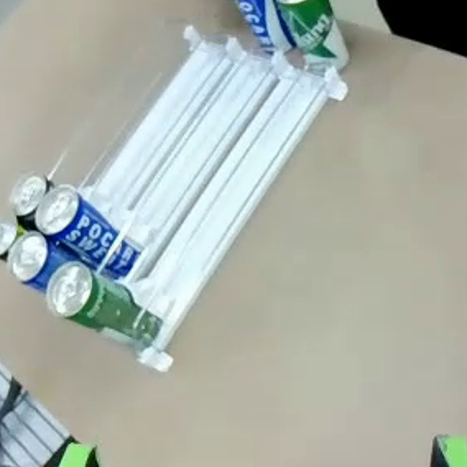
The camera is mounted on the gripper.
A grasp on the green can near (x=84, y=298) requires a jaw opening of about 4.9cm.
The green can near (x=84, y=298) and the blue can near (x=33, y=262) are 8.1cm apart.
